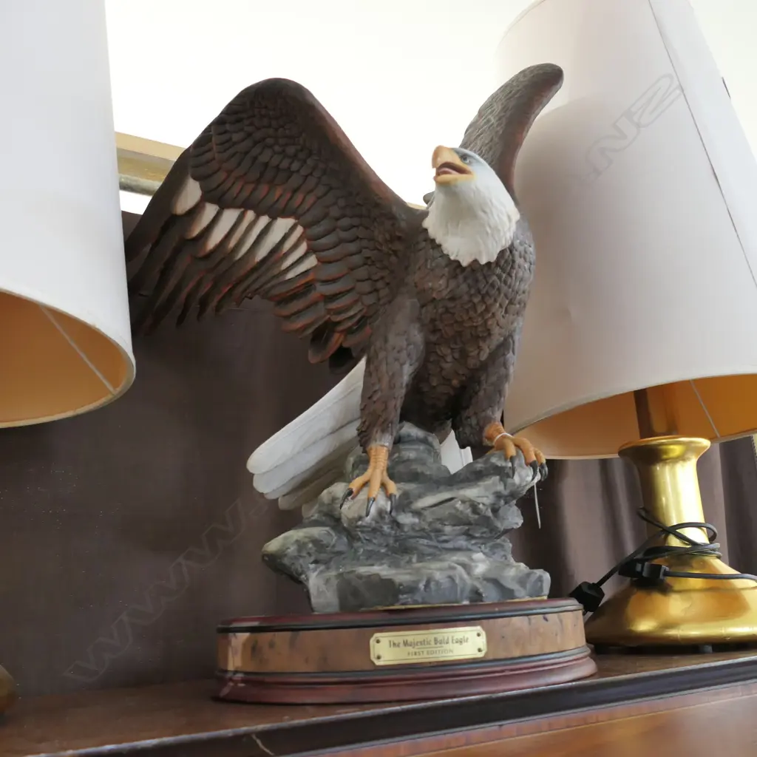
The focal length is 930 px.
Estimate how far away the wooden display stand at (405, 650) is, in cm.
79.6
